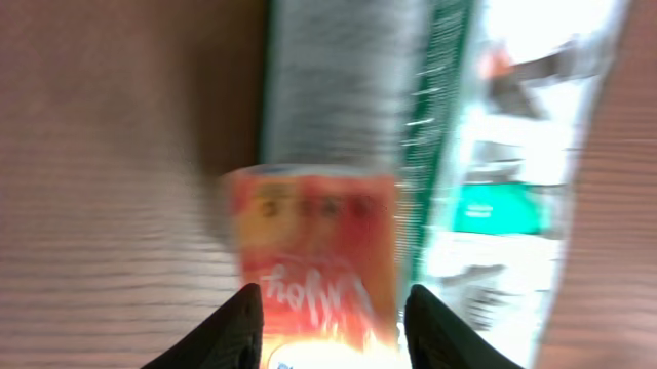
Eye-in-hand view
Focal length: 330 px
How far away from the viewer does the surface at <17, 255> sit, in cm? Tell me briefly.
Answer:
About 12.2 centimeters from the camera.
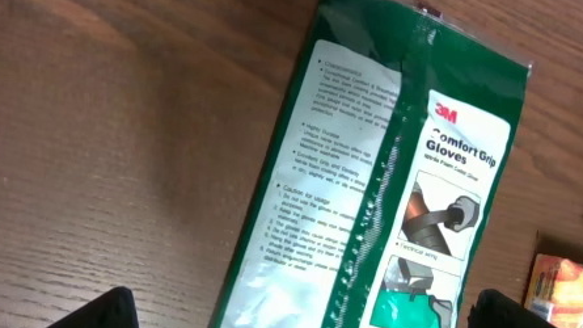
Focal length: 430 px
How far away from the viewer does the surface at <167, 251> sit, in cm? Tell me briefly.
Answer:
About 21.1 centimeters from the camera.
